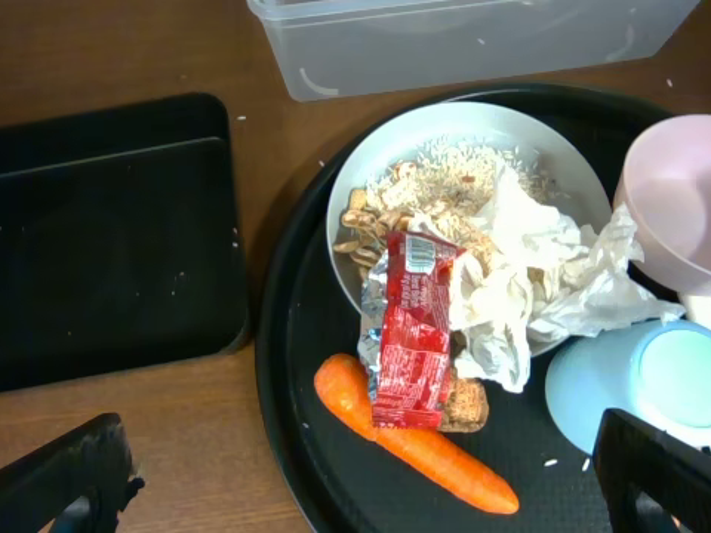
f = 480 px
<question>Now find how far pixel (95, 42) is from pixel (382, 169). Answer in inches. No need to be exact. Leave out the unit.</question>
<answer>11</answer>
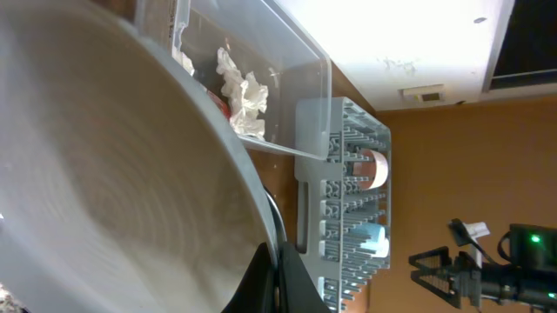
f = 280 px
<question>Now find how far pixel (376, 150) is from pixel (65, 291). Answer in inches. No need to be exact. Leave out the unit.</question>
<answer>31</answer>
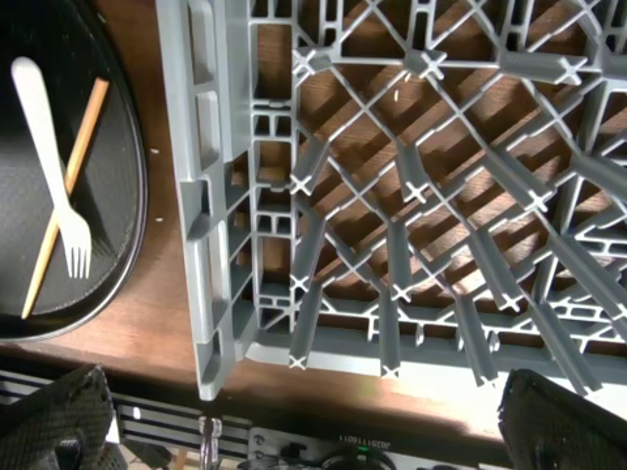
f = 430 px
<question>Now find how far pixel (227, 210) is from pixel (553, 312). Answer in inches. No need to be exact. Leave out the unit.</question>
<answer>9</answer>
